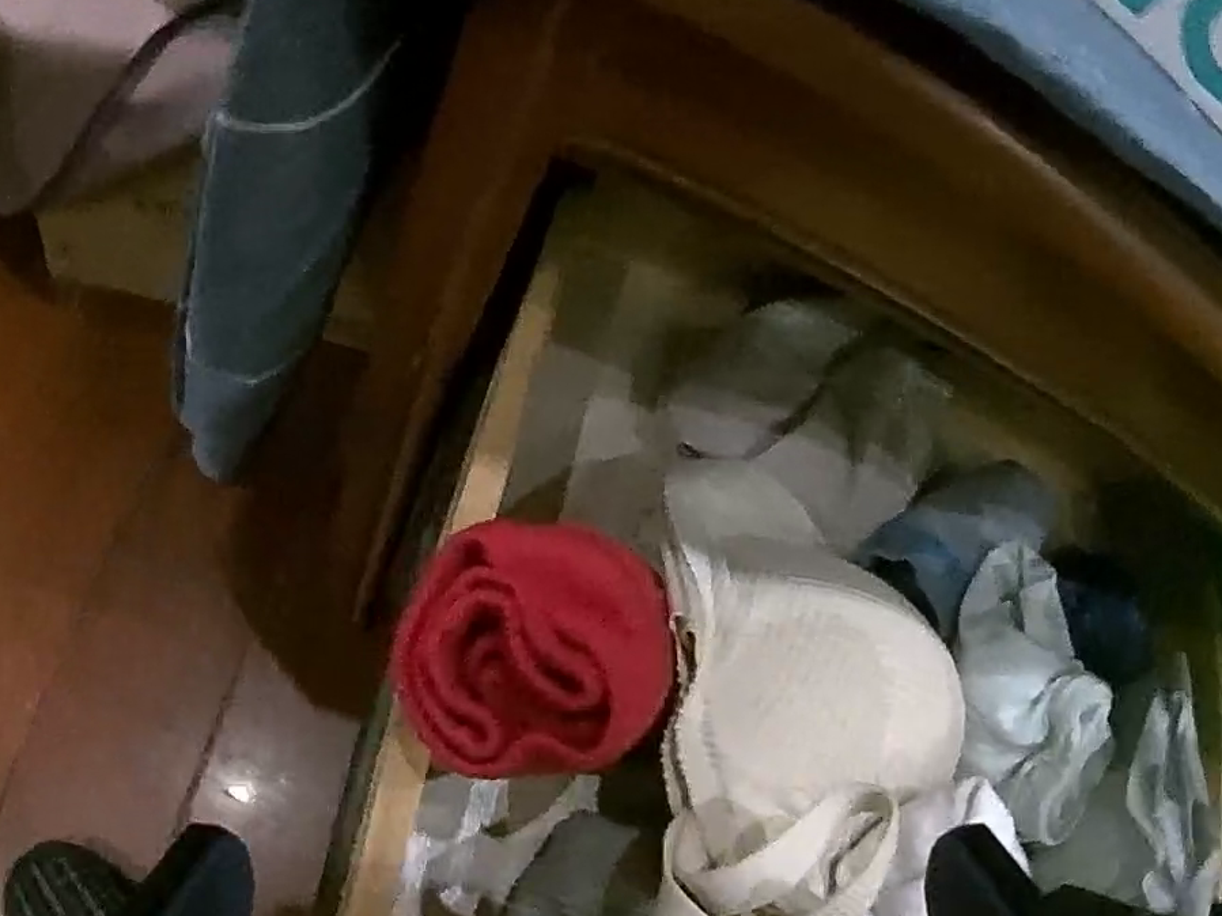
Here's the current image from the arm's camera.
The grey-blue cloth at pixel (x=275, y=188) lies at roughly 16.6 centimeters from the camera.
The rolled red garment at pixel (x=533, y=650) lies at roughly 16.1 centimeters from the camera.
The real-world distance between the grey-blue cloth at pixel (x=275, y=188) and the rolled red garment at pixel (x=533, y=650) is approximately 12.0 centimeters.
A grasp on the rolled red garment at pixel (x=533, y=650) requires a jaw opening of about 6.0 centimeters.
